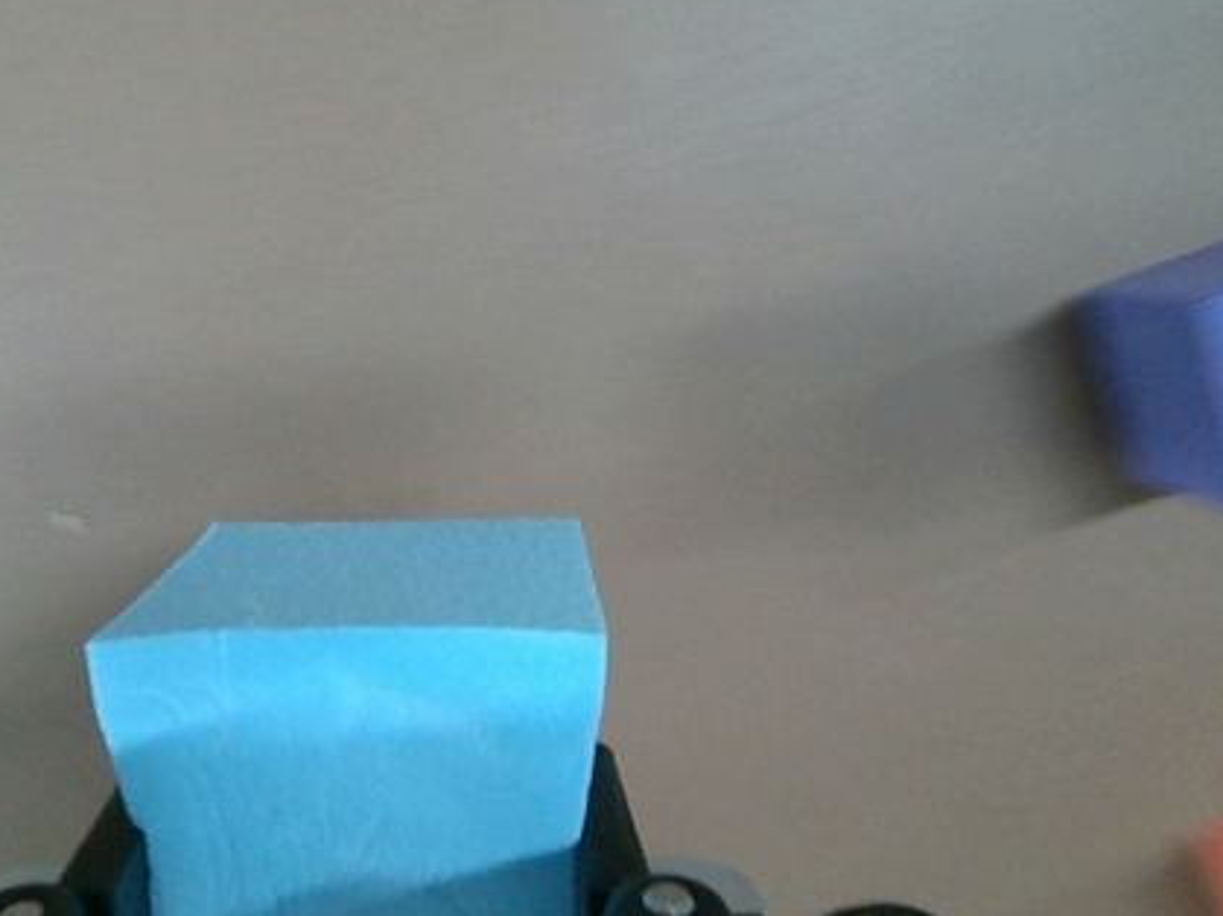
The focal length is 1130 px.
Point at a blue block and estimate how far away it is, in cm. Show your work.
Position in the image: (345, 710)
Opposite edges: (126, 800), (585, 800)
Apparent span = 585 - 126 = 459 px
Real span ~ 5.4 cm
Depth = focal length * real span / apparent span = 1130 * 5.4 / 459 = 13.3 cm
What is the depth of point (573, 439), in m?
0.338
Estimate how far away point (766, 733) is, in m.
0.350
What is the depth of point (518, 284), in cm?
33.2
